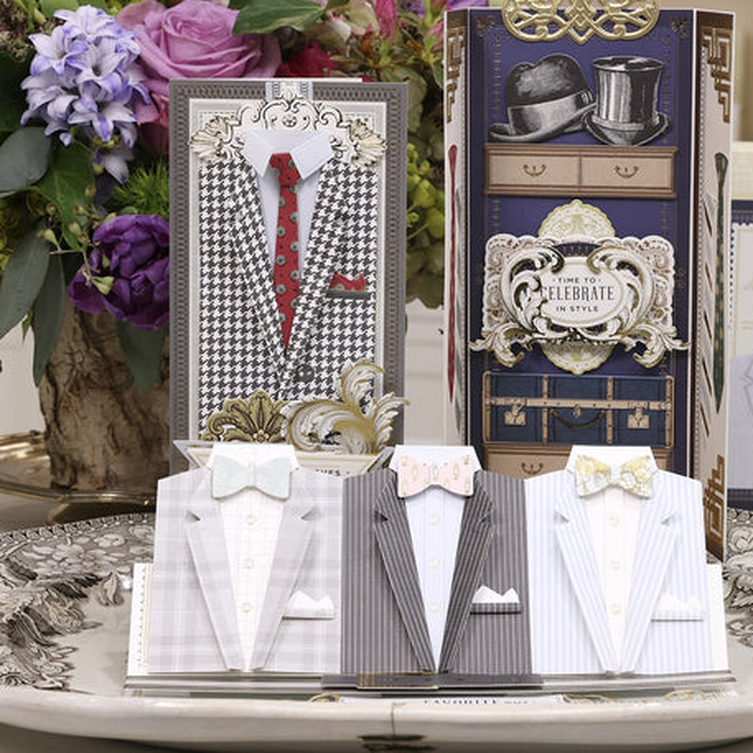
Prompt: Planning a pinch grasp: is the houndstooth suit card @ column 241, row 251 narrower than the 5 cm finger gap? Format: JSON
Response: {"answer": false}

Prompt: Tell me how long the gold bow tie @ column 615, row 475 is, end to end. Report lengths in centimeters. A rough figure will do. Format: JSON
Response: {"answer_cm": 3}

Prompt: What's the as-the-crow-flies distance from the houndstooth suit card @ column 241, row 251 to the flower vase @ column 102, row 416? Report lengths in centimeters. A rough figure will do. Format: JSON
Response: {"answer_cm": 16}

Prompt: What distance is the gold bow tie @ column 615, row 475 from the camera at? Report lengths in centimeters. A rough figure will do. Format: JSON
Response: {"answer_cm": 80}

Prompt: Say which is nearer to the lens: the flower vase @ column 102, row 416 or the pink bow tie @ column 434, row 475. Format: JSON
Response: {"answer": "pink bow tie"}

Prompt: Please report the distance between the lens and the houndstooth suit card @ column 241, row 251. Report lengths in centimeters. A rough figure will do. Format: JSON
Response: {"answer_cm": 88}

